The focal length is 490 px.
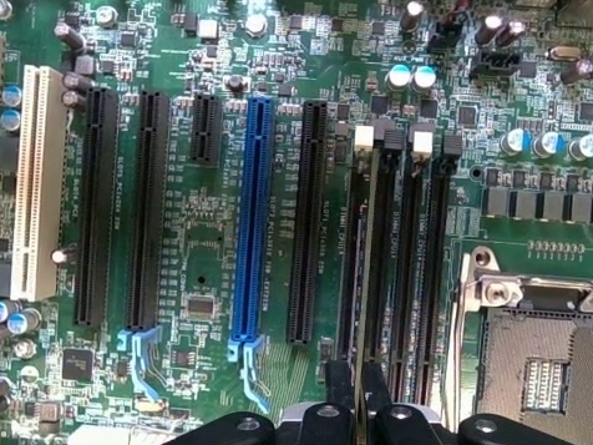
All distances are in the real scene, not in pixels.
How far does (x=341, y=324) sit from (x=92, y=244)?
99 millimetres

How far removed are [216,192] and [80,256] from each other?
0.184 feet

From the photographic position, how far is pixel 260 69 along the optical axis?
0.19 meters

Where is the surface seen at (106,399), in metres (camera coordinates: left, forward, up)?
(0.075, 0.194, -0.070)

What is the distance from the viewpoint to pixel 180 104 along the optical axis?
7.60 inches

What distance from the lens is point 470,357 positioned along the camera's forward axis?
0.605 feet

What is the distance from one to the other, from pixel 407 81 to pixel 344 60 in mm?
27

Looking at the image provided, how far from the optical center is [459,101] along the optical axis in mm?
187

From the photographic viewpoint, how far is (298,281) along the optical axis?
0.18 meters

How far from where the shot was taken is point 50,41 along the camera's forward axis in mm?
196

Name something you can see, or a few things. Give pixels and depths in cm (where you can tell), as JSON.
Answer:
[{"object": "motherboard", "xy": [204, 256], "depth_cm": 19.2}, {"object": "ram", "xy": [359, 443]}]

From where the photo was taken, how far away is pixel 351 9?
0.19 metres

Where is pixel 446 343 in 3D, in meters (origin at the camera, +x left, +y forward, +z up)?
(-0.058, 0.185, -0.046)

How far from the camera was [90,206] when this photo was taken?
18.8 centimetres

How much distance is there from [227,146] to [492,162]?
0.336 feet
